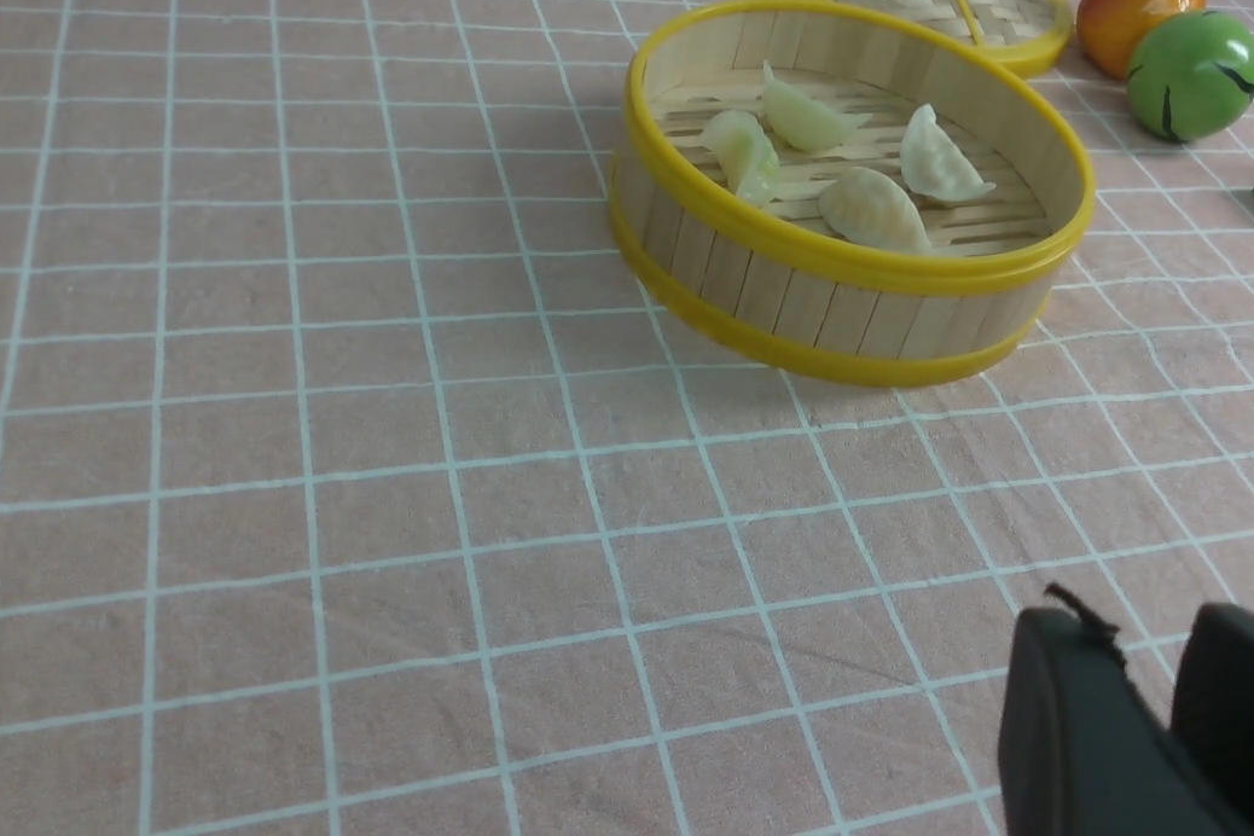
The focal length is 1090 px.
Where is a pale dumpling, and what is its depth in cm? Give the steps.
Location: (940, 175)
Opposite edges: (906, 130), (963, 202)
Apparent span = √((963 − 906)² + (202 − 130)²) = 92 px
Actual span ≈ 4.6 cm
Depth = focal length × actual span / apparent span = 1090 × 4.6 / 92 = 54.5 cm
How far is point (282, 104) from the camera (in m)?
0.534
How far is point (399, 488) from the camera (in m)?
0.392
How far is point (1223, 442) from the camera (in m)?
0.516
